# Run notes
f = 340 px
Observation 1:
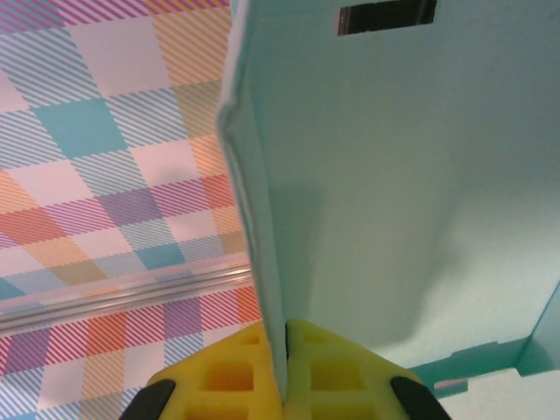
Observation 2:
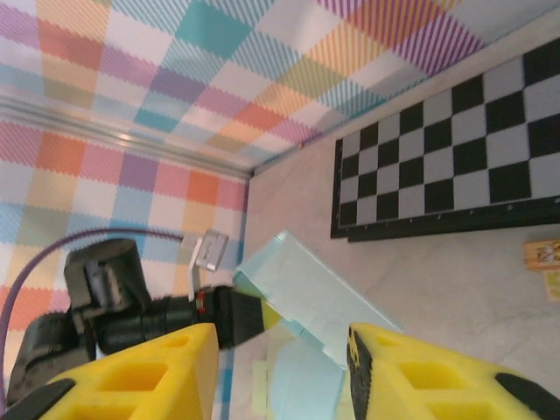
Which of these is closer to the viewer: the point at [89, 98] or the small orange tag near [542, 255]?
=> small orange tag near [542, 255]
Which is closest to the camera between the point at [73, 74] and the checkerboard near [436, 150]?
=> checkerboard near [436, 150]
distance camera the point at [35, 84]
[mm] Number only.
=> 668
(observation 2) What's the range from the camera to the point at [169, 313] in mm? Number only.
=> 360
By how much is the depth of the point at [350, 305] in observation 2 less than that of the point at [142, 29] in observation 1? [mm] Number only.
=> 166
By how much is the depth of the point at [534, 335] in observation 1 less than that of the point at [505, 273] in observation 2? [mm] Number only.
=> 230
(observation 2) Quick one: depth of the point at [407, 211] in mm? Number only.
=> 454
